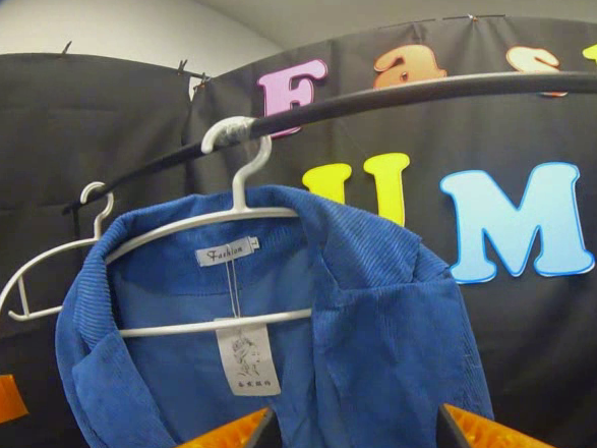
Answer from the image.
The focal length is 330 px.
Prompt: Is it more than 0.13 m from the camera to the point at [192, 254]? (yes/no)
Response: Yes

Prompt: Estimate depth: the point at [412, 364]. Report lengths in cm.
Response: ~28.0 cm

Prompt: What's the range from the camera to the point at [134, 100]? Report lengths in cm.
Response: ~113.8 cm

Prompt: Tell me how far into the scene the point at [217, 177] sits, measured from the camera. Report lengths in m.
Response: ~1.178 m

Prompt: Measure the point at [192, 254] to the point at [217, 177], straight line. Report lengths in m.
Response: ~0.920 m

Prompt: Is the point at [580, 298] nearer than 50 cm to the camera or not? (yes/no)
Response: No

